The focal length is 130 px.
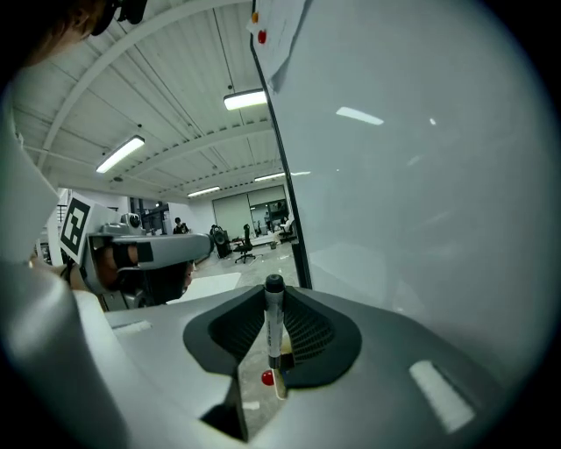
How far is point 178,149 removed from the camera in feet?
6.433

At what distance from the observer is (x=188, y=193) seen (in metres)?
3.570

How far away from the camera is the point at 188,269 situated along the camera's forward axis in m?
0.140

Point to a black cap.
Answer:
(274, 283)

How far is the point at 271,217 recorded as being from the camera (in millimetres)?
4219

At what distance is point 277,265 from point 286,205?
1.962m

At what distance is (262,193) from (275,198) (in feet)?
1.480

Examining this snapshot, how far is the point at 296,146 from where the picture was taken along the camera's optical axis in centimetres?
16.6

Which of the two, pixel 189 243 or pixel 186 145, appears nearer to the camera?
pixel 189 243

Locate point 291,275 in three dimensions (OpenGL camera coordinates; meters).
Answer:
(0.240, -1.061, -2.467)

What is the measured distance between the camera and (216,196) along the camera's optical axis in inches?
155.35

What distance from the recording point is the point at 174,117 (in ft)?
4.366

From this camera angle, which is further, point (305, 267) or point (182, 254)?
point (305, 267)

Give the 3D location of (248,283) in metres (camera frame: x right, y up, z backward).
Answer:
(-0.604, -1.228, -2.434)

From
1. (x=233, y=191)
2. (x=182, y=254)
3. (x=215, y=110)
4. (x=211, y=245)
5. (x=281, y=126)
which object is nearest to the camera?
(x=182, y=254)

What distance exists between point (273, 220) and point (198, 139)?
2.993 m

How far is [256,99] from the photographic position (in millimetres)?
1212

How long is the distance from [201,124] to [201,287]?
2.433 m
